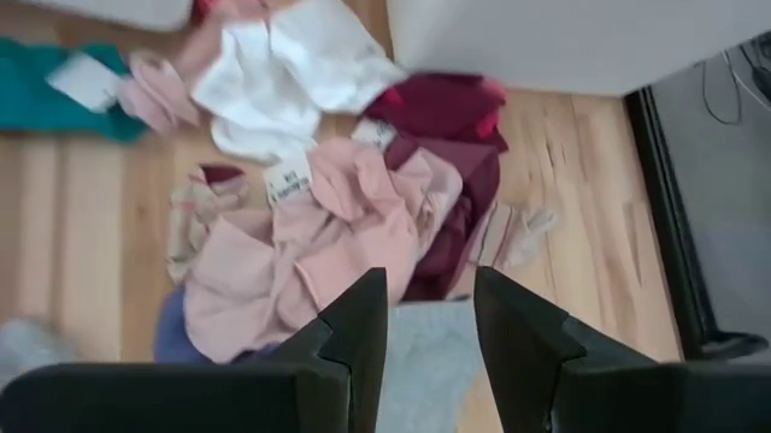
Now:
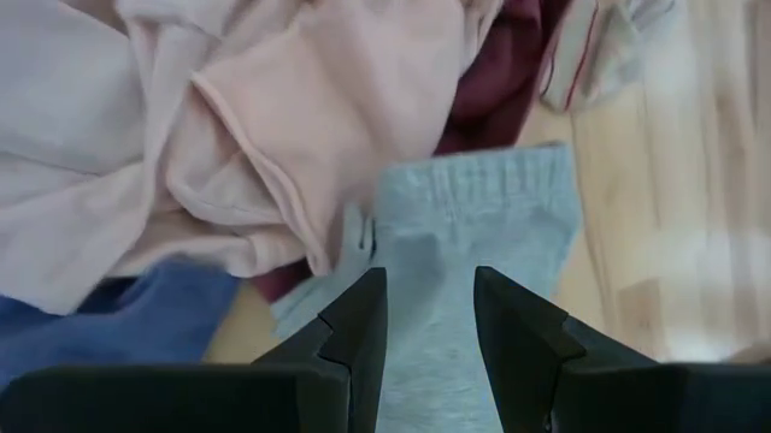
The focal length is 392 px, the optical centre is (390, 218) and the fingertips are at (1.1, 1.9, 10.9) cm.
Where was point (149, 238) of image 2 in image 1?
[265, 333]
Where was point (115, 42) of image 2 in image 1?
[267, 251]
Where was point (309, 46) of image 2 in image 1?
[344, 250]
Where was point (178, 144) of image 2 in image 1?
[285, 292]
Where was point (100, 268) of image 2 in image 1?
[242, 343]
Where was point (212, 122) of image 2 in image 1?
[300, 284]
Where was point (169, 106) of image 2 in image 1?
[283, 276]
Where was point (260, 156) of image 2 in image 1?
[320, 302]
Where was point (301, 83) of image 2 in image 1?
[340, 267]
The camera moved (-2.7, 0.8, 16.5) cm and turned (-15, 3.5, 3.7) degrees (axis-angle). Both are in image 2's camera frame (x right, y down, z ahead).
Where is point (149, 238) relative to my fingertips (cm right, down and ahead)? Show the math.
In image 1: (265, 333)
Lens distortion: small
Corrected for the turn = (265, 333) rotated by (15, -3.5, -3.7) degrees = (248, 237)
Shift in x = 248 − 149 = 99 px
Pixels from centre = 248 − 390 = -142 px
Depth = (focal length × move right − pixels from centre × move ahead) ÷ shift = (392 × (-2.7) − (-142) × 16.5) ÷ 99 = (-1058.4 − (-2343)) ÷ 99 = 1284.6 ÷ 99 = 13.0 cm
Right of the camera = (x − centre x) × depth ÷ focal length = (149 − 390) × 13.0 ÷ 392 = -8.0 cm
Down from the camera = (y − centre y) × depth ÷ focal length = (238 − 218) × 13.0 ÷ 392 = 0.7 cm
Offset = (right, down, depth) − fingertips = (-8.0, 0.7, 13.0) − (1.1, 1.9, 10.9) = (-9.1, -1.2, 2.1) cm
Would the fingertips close on that exact spot? no
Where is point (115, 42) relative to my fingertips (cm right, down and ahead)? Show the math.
In image 1: (267, 251)
Lens distortion: small
Corrected for the turn = (267, 251) rotated by (15, -3.5, -3.7) degrees = (238, 156)
Shift in x = 238 − 115 = 123 px
Pixels from centre = 238 − 390 = -152 px
Depth = (focal length × move right − pixels from centre × move ahead) ÷ shift = (392 × (-2.7) − (-152) × 16.5) ÷ 123 = (-1058.4 − (-2508)) ÷ 123 = 1449.6 ÷ 123 = 11.8 cm
Right of the camera ≈ -8.4 cm
Down from the camera ≈ -5.4 cm
Offset = (right, down, depth) − fingertips = (-8.4, -5.4, 11.8) − (1.1, 1.9, 10.9) = (-9.5, -7.3, 0.9) cm
Would the fingertips close on that exact spot? no
